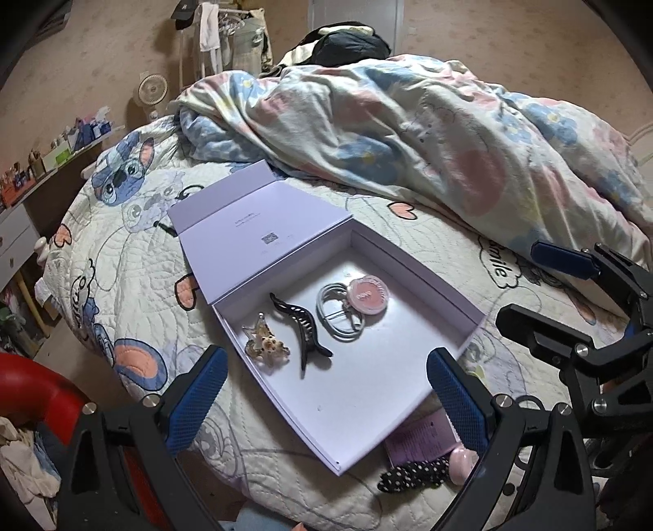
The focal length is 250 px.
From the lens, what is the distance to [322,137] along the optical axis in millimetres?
483

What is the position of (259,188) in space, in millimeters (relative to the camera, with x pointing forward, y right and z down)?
(463, -130, -173)

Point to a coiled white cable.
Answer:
(337, 313)

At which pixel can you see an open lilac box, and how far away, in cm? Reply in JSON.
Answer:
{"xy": [367, 392], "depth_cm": 24.7}

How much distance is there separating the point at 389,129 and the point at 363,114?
64mm

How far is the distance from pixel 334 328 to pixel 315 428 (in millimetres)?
118

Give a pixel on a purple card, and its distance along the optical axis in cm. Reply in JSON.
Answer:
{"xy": [425, 439], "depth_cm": 20.1}

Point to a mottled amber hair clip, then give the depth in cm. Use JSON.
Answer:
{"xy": [265, 341], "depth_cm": 25.7}

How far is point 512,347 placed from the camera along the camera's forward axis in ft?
0.910

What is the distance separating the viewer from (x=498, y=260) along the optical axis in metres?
0.380

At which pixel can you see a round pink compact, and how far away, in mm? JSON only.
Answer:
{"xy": [367, 296], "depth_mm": 303}

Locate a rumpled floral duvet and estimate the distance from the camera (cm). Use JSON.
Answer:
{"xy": [429, 135], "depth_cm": 39.1}

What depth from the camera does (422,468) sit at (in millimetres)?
168

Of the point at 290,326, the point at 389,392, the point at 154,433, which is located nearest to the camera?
the point at 154,433

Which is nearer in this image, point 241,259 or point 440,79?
point 241,259

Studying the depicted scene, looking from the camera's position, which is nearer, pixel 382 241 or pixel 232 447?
pixel 232 447

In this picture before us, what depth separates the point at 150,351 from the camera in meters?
0.255

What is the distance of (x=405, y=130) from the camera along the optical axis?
41.7 centimetres

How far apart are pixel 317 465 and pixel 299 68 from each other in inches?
32.82

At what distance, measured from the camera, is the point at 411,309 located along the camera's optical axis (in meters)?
0.308

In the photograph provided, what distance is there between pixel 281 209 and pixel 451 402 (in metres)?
0.359

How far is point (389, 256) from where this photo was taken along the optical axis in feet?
1.064

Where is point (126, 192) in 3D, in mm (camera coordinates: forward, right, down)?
(481, -527, -224)
